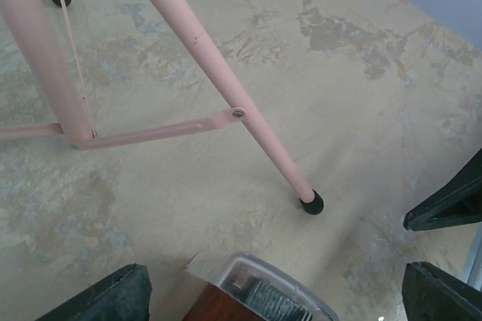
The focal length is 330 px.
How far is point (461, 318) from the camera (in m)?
0.067
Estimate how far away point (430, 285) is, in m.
0.079
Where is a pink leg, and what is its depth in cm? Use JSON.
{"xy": [21, 8], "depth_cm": 15.5}
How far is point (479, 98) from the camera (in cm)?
48.0
